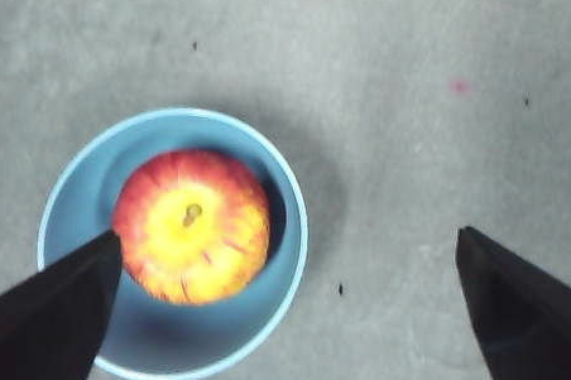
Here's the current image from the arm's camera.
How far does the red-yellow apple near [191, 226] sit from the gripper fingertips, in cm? 13.2 centimetres
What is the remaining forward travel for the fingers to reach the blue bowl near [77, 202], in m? 0.133 metres
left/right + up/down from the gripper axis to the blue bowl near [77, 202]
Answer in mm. left by 101 millimetres, then down by 67 millimetres
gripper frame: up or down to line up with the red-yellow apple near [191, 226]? down
